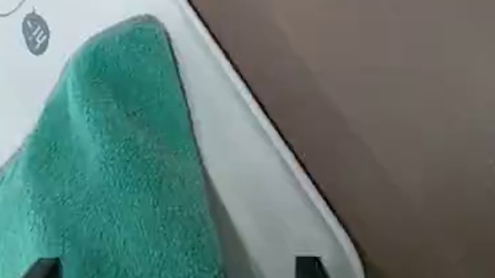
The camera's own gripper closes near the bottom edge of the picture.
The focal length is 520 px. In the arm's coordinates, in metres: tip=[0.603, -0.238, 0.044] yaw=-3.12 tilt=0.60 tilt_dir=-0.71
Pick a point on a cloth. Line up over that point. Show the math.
Cloth: at (114, 219)
Where the gripper would land: (197, 267)
Error right in the picture ≈ -0.028 m
Error up in the picture ≈ 0.015 m
Picture right, in the arm's axes = (cos(yaw), sin(yaw)) = (cos(-3.12), sin(-3.12)) = (-1.000, -0.022)
Picture up, in the arm's axes = (-sin(yaw), cos(yaw)) = (0.022, -1.000)
Move = error right × picture right + error up × picture up = -0.028 × (-1.000, -0.022) + 0.015 × (0.022, -1.000) = (0.028, -0.014) m
Target = tip + move = (0.603, -0.238) + (0.028, -0.014) = (0.631, -0.252) m
Length of the move = √(0.028² + (-0.014)²) = 0.031 m
Lined up already (within 0.02 m)? 0.031 ≥ 0.02, so no
